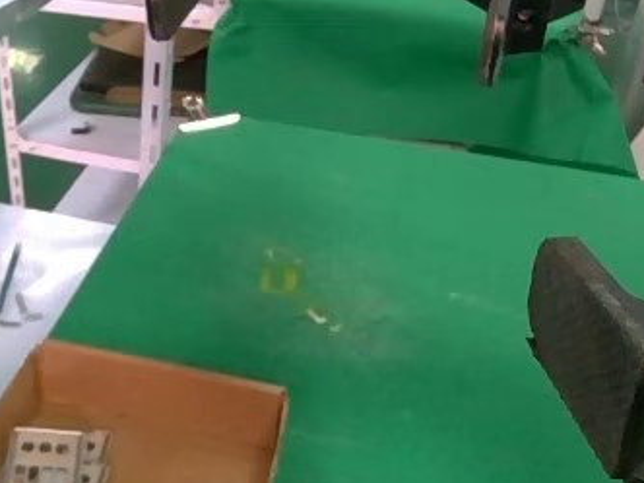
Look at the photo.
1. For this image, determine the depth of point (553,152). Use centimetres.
139.2 centimetres.
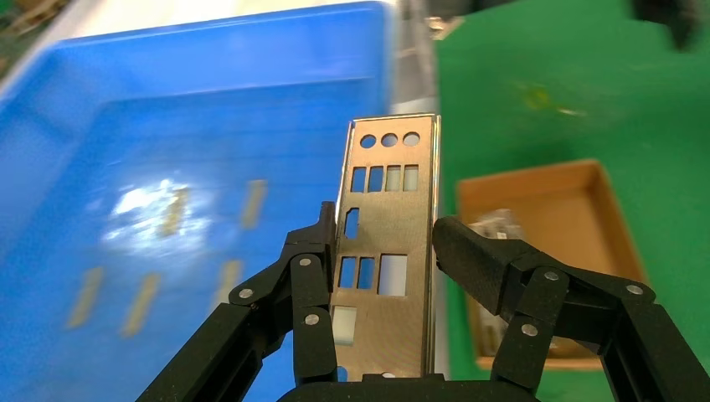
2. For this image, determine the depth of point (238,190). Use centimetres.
30.9 centimetres.
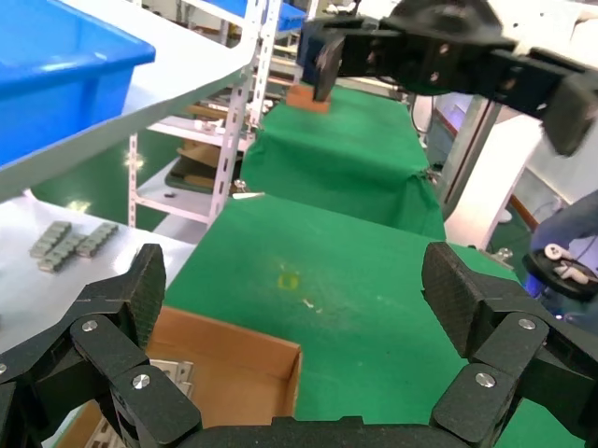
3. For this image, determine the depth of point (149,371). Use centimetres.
8.7 centimetres.
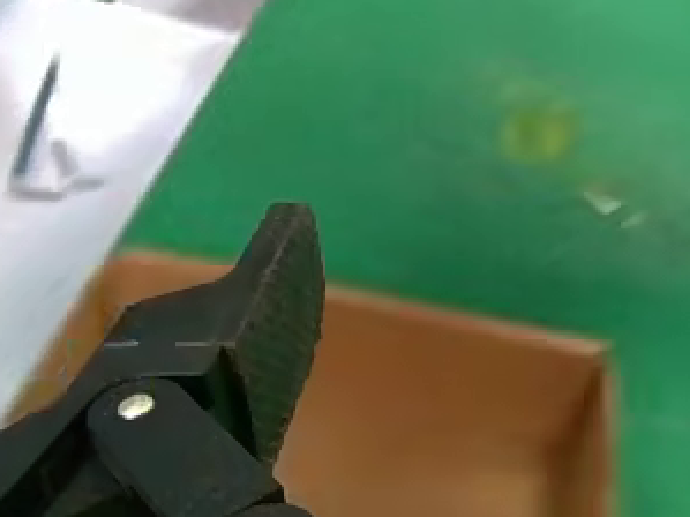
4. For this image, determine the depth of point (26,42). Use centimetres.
63.8 centimetres.
